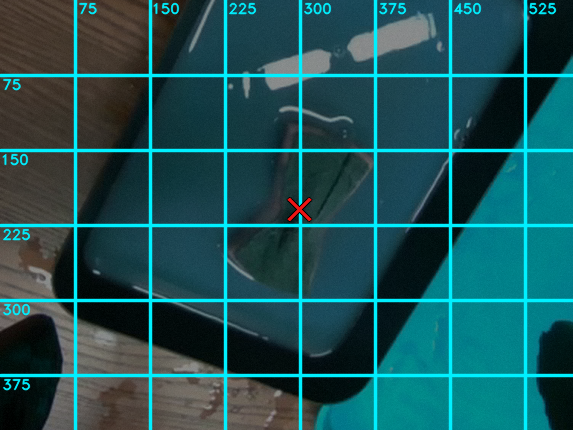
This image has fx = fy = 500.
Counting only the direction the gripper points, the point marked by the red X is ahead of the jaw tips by six inches.
